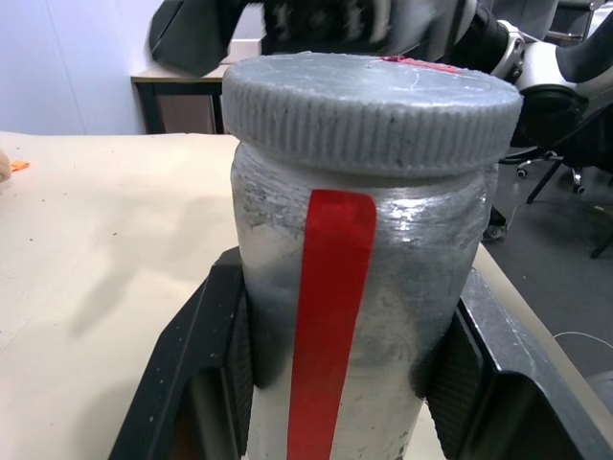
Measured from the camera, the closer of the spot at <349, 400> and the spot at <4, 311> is the spot at <349, 400>.
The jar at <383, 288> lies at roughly 6 centimetres from the camera.
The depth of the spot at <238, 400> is 6 centimetres.
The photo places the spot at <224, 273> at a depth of 7 centimetres.
